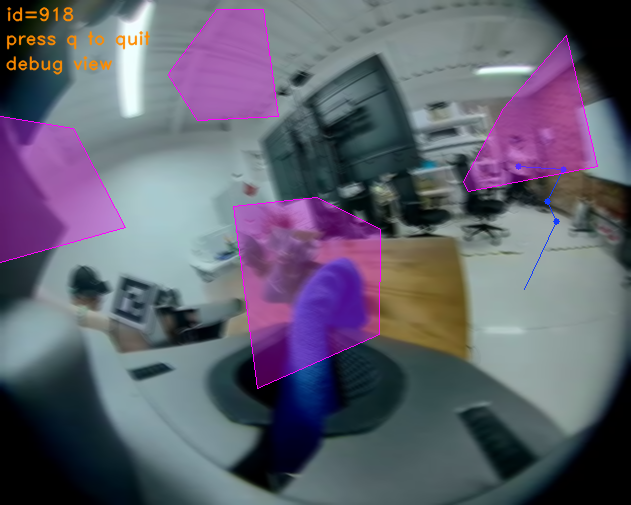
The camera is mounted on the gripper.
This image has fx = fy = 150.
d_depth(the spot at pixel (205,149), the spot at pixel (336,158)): 91 cm
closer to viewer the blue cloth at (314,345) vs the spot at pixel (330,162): The blue cloth at (314,345)
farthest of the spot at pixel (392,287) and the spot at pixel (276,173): The spot at pixel (276,173)
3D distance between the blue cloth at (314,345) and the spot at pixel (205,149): 281 cm
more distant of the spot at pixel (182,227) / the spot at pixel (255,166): The spot at pixel (255,166)
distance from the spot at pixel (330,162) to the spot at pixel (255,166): 203 cm
